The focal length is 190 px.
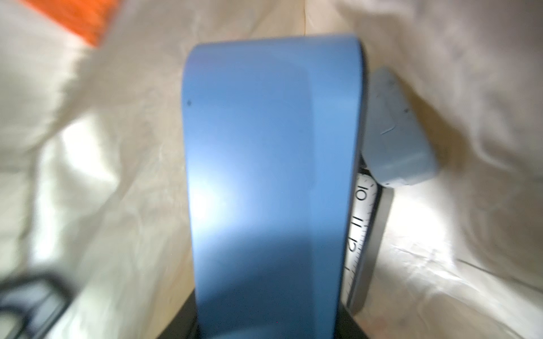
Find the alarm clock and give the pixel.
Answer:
(264,176)

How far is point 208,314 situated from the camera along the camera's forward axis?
0.195ft

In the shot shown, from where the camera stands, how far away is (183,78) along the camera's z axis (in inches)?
2.14

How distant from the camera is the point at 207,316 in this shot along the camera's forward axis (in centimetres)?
5.9

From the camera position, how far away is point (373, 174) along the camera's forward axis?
142 millimetres

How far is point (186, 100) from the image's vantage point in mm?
54
